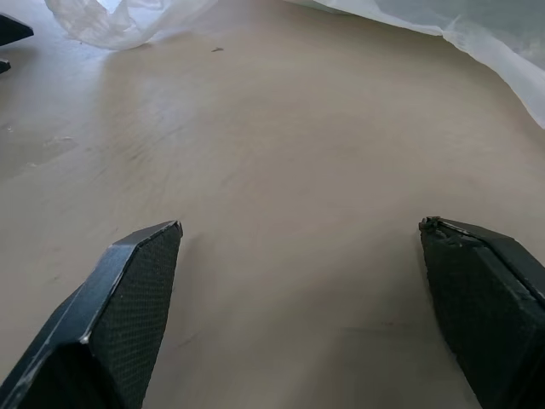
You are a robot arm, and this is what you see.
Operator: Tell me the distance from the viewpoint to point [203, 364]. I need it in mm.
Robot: Point [203, 364] sits about 85 millimetres away.
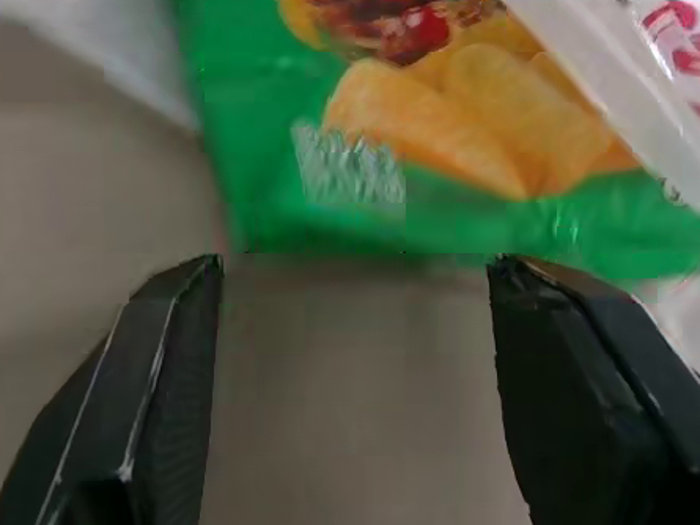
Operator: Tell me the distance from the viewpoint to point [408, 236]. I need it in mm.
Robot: Point [408, 236] sits about 105 millimetres away.
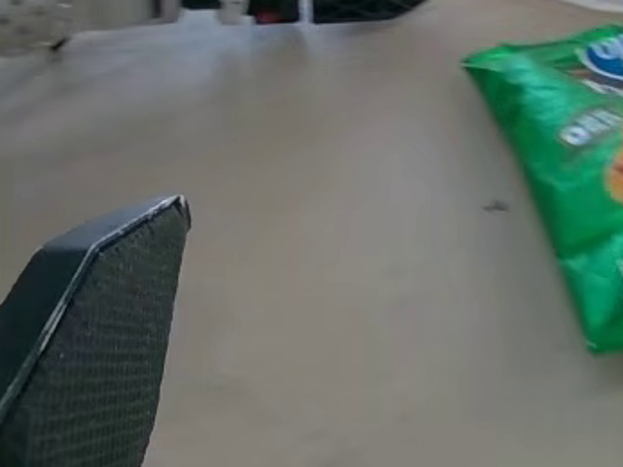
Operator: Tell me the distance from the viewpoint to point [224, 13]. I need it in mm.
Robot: Point [224, 13] sits about 370 millimetres away.
